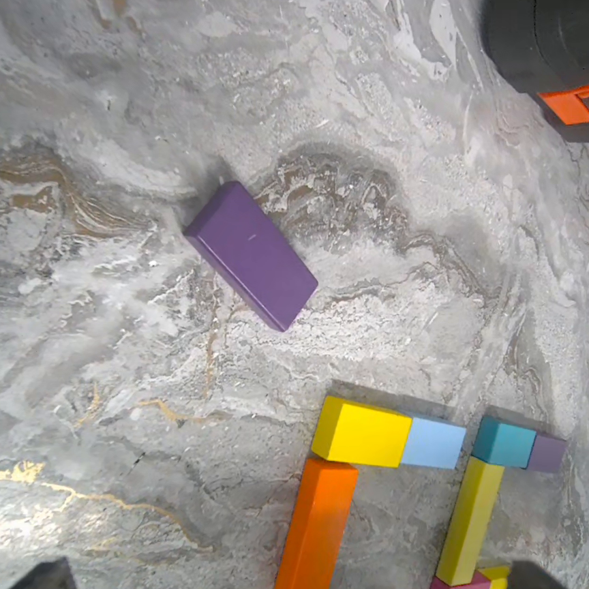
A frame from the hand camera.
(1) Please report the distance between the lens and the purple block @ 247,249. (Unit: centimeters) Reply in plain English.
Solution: In this image, the depth of the purple block @ 247,249 is roughly 19.2 centimeters.
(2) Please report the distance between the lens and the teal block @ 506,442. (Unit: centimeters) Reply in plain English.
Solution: In this image, the depth of the teal block @ 506,442 is roughly 34.3 centimeters.
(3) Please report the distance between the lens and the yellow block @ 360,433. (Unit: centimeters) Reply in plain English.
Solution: In this image, the depth of the yellow block @ 360,433 is roughly 25.0 centimeters.
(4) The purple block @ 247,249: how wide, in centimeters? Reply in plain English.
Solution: In reality, the purple block @ 247,249 is 3.1 centimeters wide.
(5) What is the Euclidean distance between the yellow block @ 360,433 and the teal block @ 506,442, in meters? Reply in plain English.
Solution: From the yellow block @ 360,433 to the teal block @ 506,442 it is 0.157 meters.
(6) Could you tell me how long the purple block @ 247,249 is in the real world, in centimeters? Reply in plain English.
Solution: The span of the purple block @ 247,249 along its longest direction is 6.1 centimeters.
